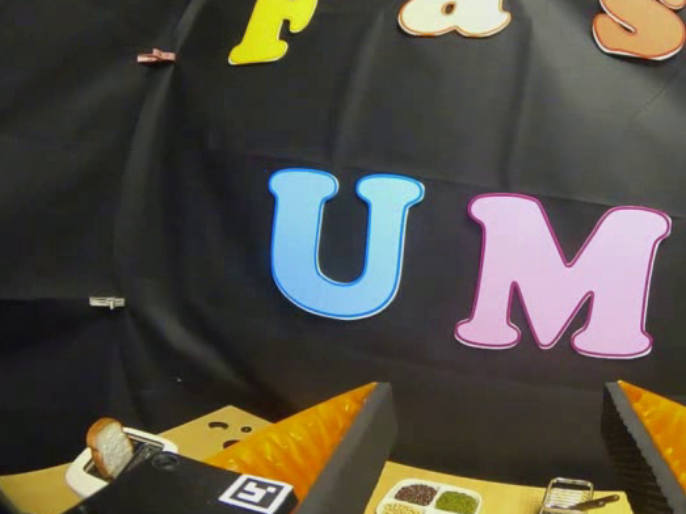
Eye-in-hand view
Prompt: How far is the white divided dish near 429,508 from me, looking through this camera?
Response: That's 58.9 centimeters.

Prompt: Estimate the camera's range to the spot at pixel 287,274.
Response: It's 87.3 centimeters away.

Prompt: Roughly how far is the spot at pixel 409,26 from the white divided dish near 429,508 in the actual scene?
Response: It's about 100.2 centimeters.

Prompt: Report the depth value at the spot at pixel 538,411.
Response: 66.4 centimeters from the camera.

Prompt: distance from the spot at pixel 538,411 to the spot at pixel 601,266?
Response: approx 32.1 centimeters

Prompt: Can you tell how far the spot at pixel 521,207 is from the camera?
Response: Looks like 64.7 centimeters.

